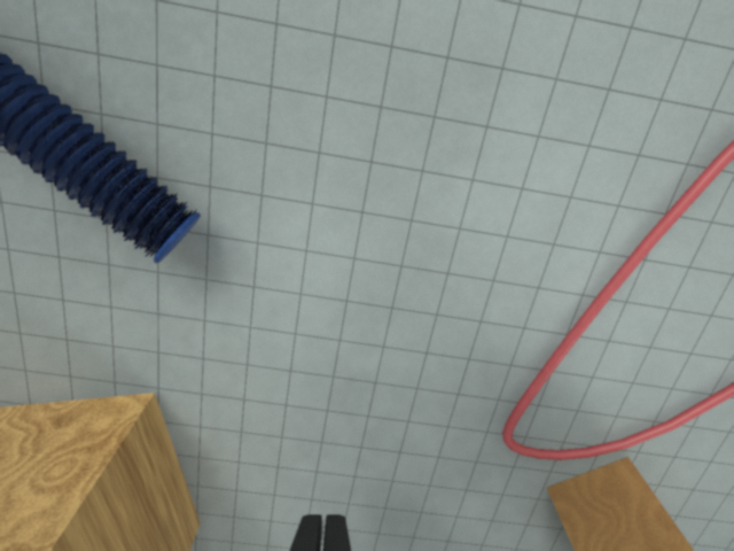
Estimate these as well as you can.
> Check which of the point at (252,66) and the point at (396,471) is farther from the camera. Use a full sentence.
In this photo, of the point at (252,66) and the point at (396,471), the more distant one is the point at (396,471).
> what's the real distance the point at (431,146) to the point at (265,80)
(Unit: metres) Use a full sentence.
A straight line from the point at (431,146) to the point at (265,80) would be 0.042m long.
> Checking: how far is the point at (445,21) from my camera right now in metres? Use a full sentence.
In camera coordinates, the point at (445,21) has a depth of 0.101m.
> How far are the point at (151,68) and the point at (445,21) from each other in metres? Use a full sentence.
The segment joining the point at (151,68) and the point at (445,21) has a length of 0.067m.
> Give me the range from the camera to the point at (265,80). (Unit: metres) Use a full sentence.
The distance between the camera and the point at (265,80) comes out to 0.106m.
